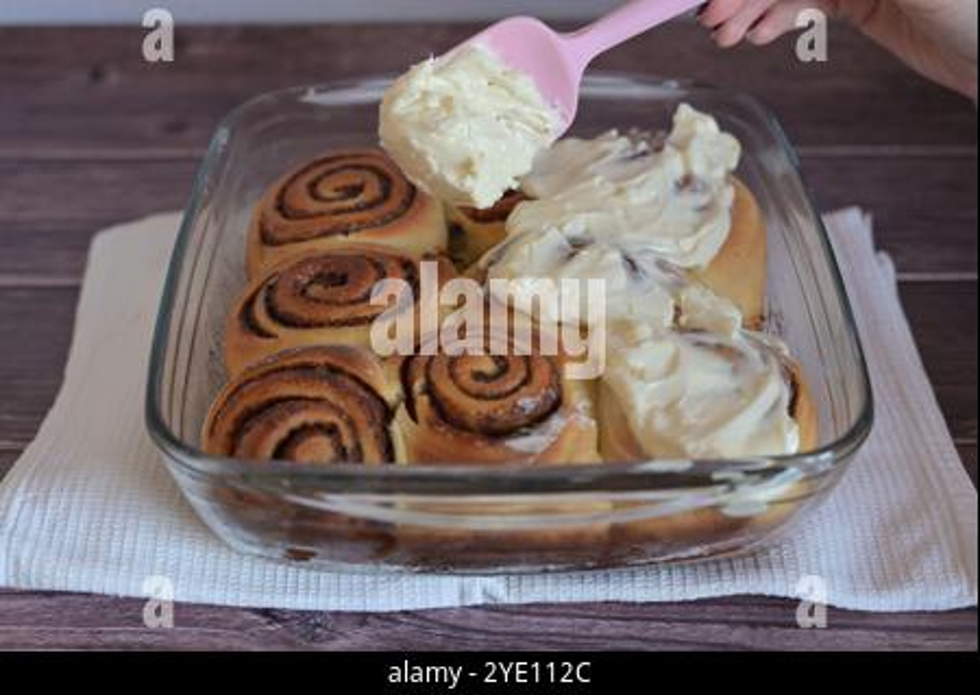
the clear glass baking pan major axis length:
25.0 centimeters
measured depth of the clear glass baking pan:
72.5 centimeters
